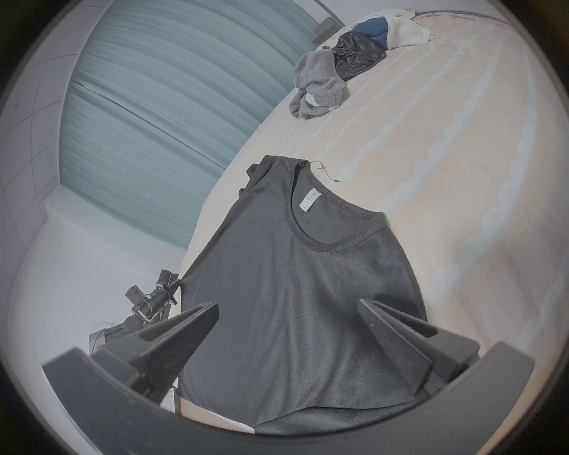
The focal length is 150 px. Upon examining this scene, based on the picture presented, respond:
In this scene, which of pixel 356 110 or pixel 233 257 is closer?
pixel 356 110

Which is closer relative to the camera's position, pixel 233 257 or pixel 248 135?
pixel 233 257

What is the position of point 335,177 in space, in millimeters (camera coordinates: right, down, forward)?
(69, -65, 192)

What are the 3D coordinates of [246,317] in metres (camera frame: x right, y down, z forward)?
(-0.055, 0.136, 0.207)

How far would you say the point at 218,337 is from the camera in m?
0.24

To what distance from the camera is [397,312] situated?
2.54 inches

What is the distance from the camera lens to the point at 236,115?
1152mm

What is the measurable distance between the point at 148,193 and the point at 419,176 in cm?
230.4

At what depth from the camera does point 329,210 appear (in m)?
0.17

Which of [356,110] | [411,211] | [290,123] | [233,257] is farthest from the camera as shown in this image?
[290,123]

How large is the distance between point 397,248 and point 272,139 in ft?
1.78

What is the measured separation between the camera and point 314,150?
0.854 ft

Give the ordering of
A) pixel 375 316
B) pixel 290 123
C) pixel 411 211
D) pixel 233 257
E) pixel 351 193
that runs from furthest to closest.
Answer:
1. pixel 290 123
2. pixel 233 257
3. pixel 351 193
4. pixel 411 211
5. pixel 375 316

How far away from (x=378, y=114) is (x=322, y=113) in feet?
0.51

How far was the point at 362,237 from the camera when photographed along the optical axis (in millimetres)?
129

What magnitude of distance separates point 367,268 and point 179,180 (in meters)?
1.94

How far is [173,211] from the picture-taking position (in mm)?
1775

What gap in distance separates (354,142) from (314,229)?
140 millimetres

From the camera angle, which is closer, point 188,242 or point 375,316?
point 375,316

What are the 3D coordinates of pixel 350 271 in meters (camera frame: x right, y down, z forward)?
(0.059, 0.038, 0.126)

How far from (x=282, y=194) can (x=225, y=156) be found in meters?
1.46

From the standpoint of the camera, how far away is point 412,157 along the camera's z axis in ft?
0.39

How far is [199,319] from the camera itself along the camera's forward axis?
7.1cm
